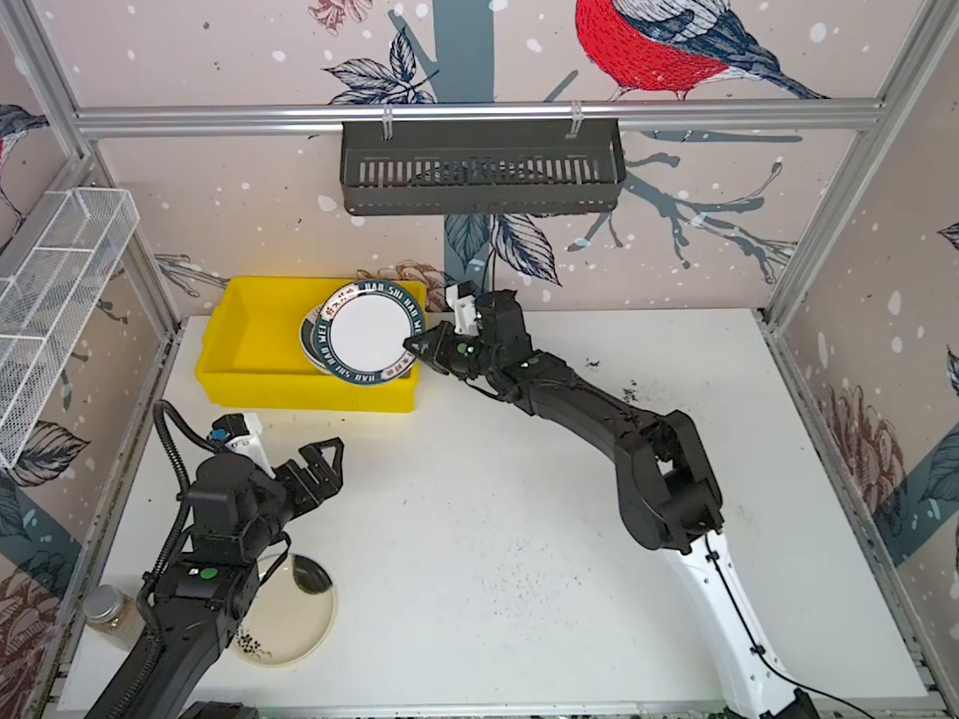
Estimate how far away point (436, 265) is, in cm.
121.5
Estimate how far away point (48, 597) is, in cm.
91.7
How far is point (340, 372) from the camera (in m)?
1.022
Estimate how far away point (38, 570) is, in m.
0.889
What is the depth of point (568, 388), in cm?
78.6
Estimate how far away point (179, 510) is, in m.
0.627
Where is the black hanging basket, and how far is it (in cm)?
(388, 166), 97.2 cm
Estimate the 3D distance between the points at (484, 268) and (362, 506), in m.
0.522
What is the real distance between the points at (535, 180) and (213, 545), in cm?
78.5
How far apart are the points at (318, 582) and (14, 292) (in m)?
0.539
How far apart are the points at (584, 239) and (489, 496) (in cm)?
51.3
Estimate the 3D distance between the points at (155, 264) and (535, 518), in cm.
83.0
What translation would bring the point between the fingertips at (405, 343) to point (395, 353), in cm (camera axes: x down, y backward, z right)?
1.7, -0.3, -1.6
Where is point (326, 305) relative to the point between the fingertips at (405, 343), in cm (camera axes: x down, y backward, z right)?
-6.3, -2.1, -13.1
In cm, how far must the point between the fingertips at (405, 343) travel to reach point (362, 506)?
26.6
